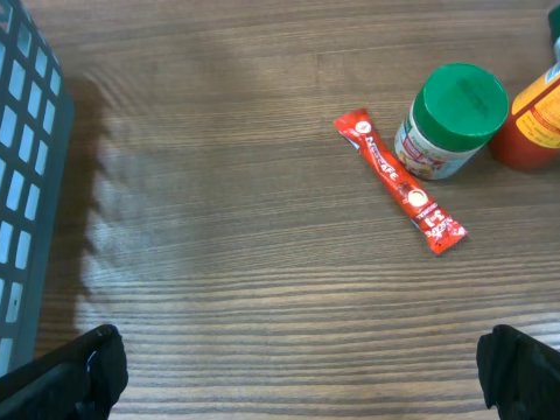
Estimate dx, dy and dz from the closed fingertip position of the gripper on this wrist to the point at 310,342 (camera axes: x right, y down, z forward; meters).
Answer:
(0.019, 0.073, 0.208)

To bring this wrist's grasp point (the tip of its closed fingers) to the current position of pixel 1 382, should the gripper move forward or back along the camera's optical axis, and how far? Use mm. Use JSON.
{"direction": "back", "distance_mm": 27}

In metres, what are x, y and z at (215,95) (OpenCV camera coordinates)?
(-0.063, -0.114, 0.381)

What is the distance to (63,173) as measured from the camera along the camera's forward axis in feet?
1.18

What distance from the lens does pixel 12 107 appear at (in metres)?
0.27

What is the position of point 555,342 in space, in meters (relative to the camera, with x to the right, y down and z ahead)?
(0.228, 0.110, 0.294)

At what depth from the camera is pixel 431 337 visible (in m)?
0.30

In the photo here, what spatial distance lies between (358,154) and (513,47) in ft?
0.72

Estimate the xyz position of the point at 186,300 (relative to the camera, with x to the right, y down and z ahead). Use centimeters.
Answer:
(-7.7, 7.5, 31.8)

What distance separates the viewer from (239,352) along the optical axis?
0.30 metres

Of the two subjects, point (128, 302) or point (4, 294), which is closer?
point (4, 294)

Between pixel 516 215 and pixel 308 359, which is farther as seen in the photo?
pixel 516 215

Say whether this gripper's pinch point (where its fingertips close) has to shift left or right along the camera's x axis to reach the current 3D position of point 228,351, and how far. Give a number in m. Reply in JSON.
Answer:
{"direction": "left", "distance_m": 0.047}

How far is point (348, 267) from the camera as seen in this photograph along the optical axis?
0.32 m

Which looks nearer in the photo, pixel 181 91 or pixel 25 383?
pixel 25 383

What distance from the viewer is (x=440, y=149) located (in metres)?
0.29

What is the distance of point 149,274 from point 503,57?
0.41 meters

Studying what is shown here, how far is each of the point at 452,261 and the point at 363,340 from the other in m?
0.10

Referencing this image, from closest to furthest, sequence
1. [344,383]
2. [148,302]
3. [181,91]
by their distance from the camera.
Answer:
1. [344,383]
2. [148,302]
3. [181,91]

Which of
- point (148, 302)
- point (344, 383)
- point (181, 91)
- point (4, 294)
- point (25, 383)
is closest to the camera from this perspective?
point (25, 383)

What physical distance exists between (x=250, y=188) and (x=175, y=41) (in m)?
0.19

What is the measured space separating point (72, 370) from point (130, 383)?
25.5cm

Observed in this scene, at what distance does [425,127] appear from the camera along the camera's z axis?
0.28 m

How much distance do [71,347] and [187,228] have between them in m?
0.26

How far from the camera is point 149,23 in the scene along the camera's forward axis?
1.352ft

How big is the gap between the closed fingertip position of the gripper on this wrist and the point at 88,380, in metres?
0.05

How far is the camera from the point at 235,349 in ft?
1.00
